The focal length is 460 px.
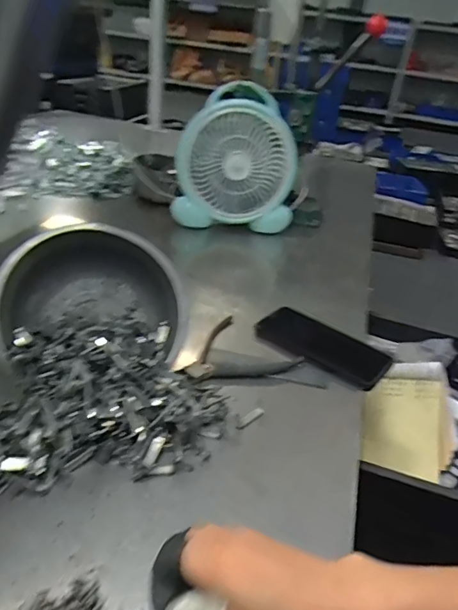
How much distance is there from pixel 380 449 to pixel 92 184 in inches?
30.80

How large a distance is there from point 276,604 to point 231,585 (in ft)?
0.084

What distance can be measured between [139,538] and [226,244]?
0.628 metres

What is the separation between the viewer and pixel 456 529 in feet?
1.718

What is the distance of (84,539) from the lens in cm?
34.1

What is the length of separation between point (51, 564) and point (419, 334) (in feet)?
2.187

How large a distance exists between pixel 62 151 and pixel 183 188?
0.367 metres

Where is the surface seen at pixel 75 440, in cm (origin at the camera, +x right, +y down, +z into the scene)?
(-13.1, 11.6, 39.3)

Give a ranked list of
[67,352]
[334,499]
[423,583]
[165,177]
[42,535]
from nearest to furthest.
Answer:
1. [423,583]
2. [42,535]
3. [334,499]
4. [67,352]
5. [165,177]

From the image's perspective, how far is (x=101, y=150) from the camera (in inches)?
43.50

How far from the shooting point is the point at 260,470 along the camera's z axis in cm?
41.9

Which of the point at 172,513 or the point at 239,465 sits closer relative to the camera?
the point at 172,513

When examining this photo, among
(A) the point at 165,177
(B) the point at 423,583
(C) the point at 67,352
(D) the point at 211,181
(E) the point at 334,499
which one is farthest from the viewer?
(A) the point at 165,177

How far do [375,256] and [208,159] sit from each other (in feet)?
6.737

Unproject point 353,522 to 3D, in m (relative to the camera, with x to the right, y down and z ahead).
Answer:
(0.099, 0.174, 0.370)

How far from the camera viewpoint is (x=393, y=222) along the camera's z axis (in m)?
2.695

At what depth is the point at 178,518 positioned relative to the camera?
0.363 metres

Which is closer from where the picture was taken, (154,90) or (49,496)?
(49,496)

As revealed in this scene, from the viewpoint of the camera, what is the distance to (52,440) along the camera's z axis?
1.262 feet

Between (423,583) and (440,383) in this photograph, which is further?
(440,383)

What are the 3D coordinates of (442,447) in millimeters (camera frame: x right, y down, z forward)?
(285, 191, 617)

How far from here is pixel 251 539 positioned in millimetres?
289

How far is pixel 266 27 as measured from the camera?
849mm
